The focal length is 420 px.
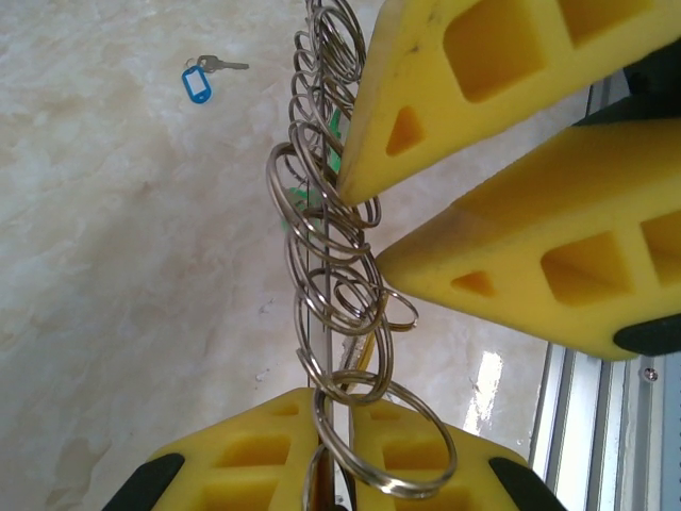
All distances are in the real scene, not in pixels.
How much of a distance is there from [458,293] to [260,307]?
0.888 ft

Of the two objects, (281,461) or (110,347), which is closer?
(281,461)

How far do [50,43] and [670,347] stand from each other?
557mm

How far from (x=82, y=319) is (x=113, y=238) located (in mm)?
69

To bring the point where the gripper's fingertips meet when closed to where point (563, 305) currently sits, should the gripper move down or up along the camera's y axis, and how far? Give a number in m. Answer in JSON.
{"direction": "up", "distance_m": 0.028}

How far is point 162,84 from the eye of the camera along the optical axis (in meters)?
0.417

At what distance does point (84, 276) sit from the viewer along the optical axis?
321 mm

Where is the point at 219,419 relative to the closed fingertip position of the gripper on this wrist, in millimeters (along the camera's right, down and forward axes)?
(-78, 75, 190)

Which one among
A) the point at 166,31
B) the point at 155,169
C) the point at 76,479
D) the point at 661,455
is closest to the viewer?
the point at 76,479

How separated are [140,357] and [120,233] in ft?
0.349

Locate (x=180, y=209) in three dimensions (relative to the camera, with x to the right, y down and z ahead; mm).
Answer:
(-130, -42, 355)

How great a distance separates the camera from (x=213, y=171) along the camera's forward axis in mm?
375

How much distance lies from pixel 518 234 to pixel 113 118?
42.8cm

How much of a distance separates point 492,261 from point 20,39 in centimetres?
55.3

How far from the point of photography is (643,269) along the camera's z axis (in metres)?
0.056

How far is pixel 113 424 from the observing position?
277mm

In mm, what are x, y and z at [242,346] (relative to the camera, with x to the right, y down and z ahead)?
(-67, 64, 308)

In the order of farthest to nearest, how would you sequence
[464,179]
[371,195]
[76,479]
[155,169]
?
1. [464,179]
2. [155,169]
3. [76,479]
4. [371,195]

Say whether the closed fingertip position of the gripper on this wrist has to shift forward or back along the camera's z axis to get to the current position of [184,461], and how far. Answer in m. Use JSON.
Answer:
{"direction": "back", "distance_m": 0.032}

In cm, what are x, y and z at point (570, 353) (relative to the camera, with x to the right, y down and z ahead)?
(18.7, 7.5, 32.8)

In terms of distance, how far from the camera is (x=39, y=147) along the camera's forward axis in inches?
14.60

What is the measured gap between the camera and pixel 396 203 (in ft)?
1.234

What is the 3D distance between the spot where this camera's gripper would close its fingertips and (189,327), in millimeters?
243

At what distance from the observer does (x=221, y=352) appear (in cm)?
30.4

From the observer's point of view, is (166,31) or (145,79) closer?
(145,79)

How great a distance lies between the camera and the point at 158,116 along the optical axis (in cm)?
39.8

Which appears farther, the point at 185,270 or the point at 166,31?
the point at 166,31
